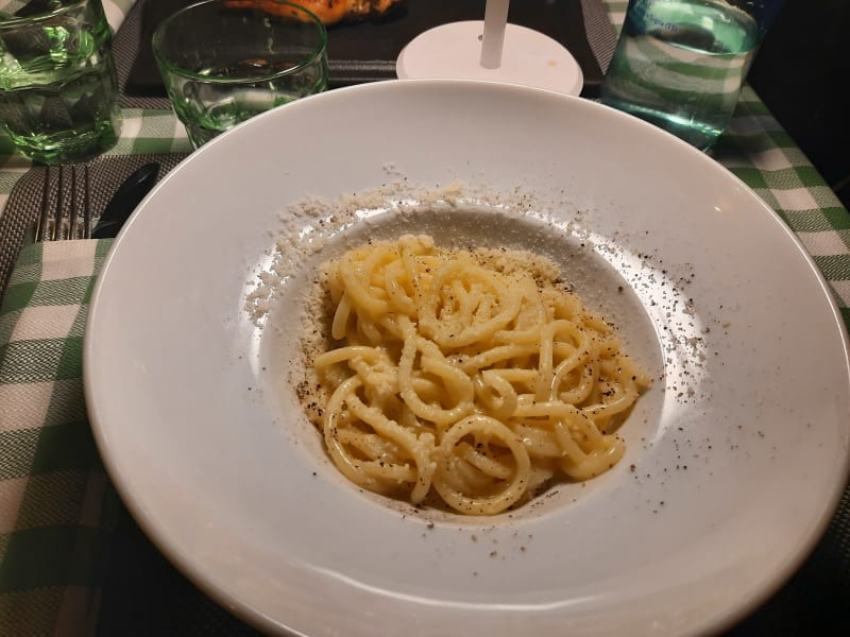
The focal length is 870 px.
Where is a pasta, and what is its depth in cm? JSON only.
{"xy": [464, 375], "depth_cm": 35.4}
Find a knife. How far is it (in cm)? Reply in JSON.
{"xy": [125, 201], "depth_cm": 42.3}
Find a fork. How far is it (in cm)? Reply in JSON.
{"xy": [65, 205], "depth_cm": 41.7}
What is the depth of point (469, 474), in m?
0.346
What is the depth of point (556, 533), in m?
0.291
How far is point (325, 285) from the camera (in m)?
0.378
